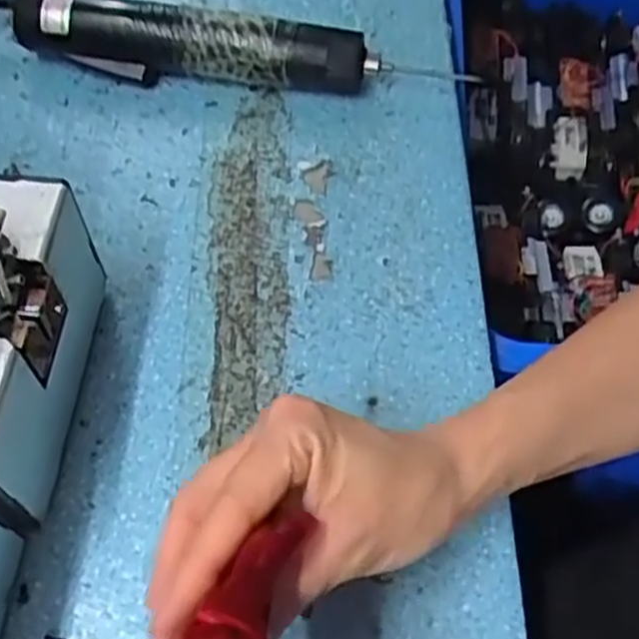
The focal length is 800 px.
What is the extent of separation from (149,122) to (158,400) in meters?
0.17

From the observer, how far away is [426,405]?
0.36 metres

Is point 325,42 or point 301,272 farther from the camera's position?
point 325,42

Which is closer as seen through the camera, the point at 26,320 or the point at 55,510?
the point at 26,320

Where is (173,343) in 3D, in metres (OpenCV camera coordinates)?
(-0.069, 0.012, 0.375)

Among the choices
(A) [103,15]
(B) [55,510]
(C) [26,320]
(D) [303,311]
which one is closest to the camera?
(C) [26,320]

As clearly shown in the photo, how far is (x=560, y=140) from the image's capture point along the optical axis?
682 mm

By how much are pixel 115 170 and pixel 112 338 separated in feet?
0.33

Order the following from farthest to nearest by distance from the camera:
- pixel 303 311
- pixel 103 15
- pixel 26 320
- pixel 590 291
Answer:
pixel 590 291 → pixel 103 15 → pixel 303 311 → pixel 26 320

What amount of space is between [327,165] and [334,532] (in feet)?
0.73

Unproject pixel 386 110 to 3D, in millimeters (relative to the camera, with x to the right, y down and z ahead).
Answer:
(37, -116, 446)

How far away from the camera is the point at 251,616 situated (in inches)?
8.76

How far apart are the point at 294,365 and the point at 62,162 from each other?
0.569 ft

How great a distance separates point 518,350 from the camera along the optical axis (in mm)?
396

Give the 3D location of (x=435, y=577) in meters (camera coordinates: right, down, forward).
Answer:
(0.047, 0.104, 0.322)

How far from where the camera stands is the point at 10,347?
287 mm

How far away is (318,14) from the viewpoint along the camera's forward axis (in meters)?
0.48

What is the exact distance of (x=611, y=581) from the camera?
1.265 feet

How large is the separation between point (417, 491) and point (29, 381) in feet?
0.49

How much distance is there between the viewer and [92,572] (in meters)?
0.32

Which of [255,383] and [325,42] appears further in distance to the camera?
[325,42]

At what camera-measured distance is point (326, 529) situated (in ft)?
0.86

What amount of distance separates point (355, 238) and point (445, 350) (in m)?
0.08
